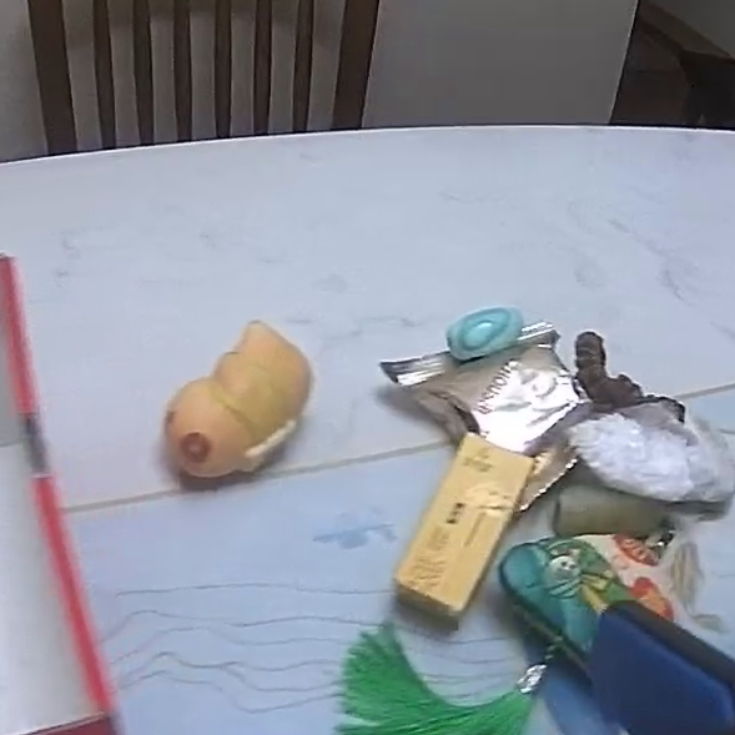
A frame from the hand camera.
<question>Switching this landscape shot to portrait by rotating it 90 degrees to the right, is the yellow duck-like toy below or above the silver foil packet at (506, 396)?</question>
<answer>above</answer>
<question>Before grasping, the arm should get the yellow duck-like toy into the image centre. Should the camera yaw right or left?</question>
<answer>left</answer>
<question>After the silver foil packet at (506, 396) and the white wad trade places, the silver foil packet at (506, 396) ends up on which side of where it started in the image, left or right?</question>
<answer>right</answer>
